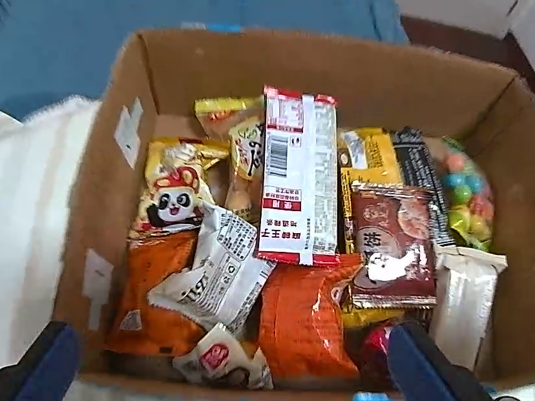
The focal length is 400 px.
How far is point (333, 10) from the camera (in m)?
0.94
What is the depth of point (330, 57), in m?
0.29
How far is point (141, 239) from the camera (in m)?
0.31
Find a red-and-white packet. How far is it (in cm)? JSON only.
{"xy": [298, 201], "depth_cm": 28.1}
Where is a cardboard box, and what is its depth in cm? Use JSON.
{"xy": [381, 84], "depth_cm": 31.1}
